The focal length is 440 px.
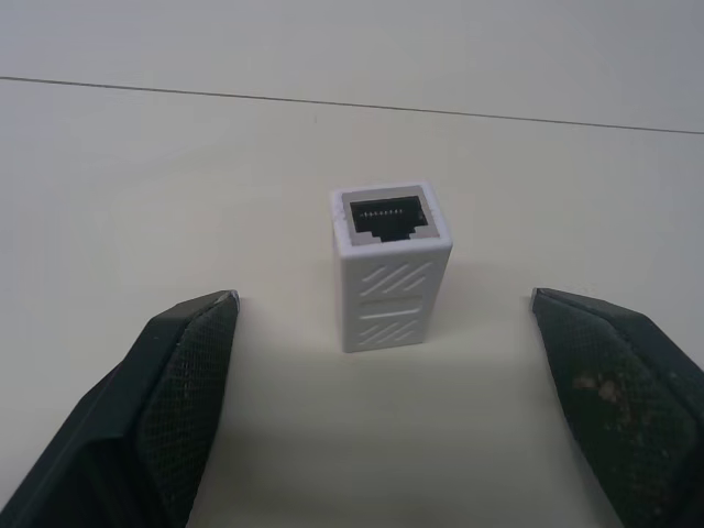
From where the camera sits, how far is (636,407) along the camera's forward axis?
6.5cm

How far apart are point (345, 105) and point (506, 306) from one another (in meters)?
0.09

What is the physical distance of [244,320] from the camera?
101 millimetres

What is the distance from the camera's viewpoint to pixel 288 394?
9.2cm

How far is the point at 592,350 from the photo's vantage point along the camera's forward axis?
75 mm

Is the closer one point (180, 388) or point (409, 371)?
point (180, 388)

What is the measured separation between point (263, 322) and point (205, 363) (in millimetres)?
24

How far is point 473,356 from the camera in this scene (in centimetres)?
9.8

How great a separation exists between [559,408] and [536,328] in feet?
0.06

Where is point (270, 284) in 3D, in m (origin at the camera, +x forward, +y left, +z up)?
(0.107, 0.020, -0.005)

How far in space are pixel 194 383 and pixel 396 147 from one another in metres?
0.10

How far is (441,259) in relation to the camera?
0.08m

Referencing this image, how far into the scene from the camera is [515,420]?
0.295ft

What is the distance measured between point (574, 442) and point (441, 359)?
0.03 meters

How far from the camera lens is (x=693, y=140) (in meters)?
0.15

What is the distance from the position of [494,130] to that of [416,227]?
0.285ft

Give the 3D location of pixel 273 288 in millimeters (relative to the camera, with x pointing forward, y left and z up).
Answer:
(106, 19, -6)

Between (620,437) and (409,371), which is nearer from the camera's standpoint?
(620,437)

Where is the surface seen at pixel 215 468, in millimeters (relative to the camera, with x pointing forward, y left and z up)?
(83, 26, -39)

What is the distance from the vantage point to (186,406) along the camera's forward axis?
2.76 inches

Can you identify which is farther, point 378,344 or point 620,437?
point 378,344
